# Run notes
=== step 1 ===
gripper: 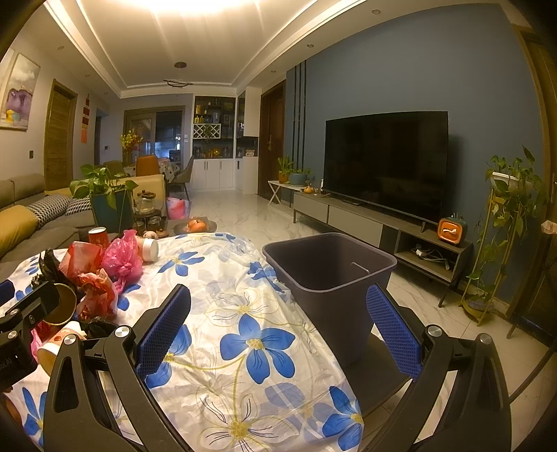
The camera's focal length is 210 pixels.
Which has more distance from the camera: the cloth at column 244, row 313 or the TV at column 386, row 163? The TV is more distant.
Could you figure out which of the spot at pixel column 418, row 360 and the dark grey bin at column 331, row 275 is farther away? The dark grey bin at column 331, row 275, it's more distant.
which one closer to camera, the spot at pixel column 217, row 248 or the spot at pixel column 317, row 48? the spot at pixel column 217, row 248
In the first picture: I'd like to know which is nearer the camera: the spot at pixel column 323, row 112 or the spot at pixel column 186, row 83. The spot at pixel column 323, row 112 sits closer.
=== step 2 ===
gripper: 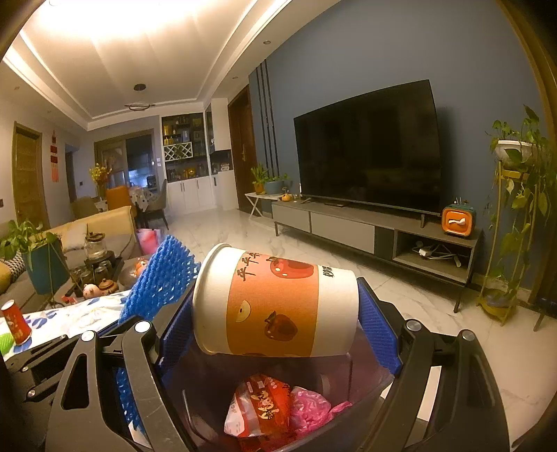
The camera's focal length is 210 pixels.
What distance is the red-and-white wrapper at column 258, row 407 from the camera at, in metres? It's roughly 0.25 meters from the lens.
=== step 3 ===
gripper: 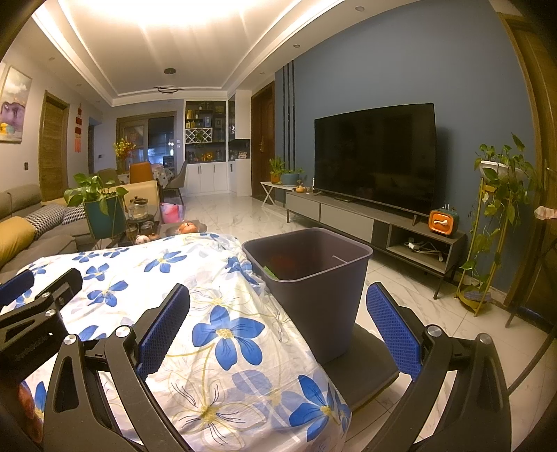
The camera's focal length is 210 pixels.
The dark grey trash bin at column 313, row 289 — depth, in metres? It's about 0.35 meters away.
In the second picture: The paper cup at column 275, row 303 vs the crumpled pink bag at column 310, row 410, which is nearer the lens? The paper cup, I think.
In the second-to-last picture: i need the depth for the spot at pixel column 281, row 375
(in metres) 0.32 meters from the camera.
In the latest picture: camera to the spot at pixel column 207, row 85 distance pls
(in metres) It's about 3.93 meters away.
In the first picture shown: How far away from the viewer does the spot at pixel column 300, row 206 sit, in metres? The camera is 2.48 meters from the spot at pixel column 300, row 206.
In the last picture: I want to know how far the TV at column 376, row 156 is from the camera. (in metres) It's about 1.63 meters away.
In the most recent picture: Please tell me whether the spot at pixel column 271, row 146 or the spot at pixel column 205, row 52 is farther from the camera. The spot at pixel column 271, row 146 is more distant.
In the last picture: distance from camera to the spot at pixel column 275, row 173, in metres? It's about 2.99 meters away.
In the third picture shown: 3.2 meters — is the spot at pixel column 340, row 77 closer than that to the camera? yep
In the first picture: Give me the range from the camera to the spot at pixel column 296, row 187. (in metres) Around 2.66 meters.
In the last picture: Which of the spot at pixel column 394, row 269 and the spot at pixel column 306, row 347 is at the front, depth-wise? Closer: the spot at pixel column 306, row 347
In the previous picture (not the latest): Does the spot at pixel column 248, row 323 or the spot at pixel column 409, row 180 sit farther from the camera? The farther one is the spot at pixel column 409, row 180.
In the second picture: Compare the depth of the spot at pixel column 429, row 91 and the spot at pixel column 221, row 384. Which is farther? The farther one is the spot at pixel column 429, row 91.
